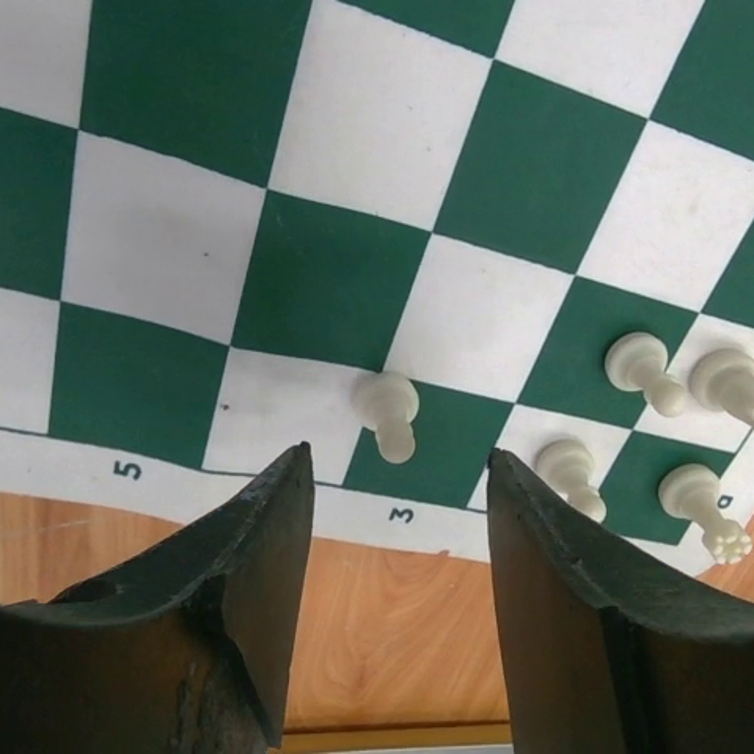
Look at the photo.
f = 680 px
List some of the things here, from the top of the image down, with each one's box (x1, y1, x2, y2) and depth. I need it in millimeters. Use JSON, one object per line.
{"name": "white chess piece", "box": [605, 333, 688, 418], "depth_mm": 168}
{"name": "white chess piece", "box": [353, 372, 419, 465], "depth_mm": 164}
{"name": "white chess piece", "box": [658, 463, 752, 564], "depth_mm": 195}

